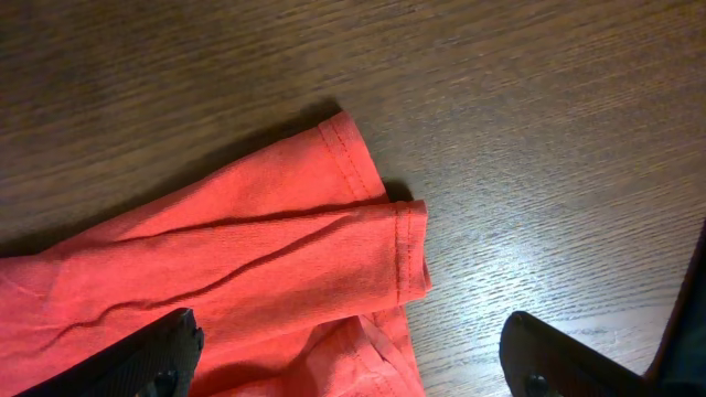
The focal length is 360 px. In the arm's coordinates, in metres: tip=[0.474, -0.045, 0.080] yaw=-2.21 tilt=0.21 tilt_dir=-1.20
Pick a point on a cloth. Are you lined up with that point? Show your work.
Cloth: at (278, 247)
Going straight down, the gripper lands at: (331, 231)
Offset right in the image ≈ -0.025 m
Offset up in the image ≈ -0.008 m
Image right, in the arm's axes = (cos(yaw), sin(yaw)) = (cos(-2.21), sin(-2.21)) = (-0.597, -0.803)
Image up, in the arm's axes = (-sin(yaw), cos(yaw)) = (0.803, -0.597)
Move = offset right × image right + offset up × image up = -0.025 × (-0.597, -0.803) + (-0.008) × (0.803, -0.597) = (0.009, 0.025) m
Target = tip + move = (0.474, -0.045) + (0.009, 0.025) = (0.483, -0.020) m
Length of the move = √(0.009² + 0.025²) = 0.027 m
Lined up (within 0.02 m)? 0.027 ≥ 0.02, so no
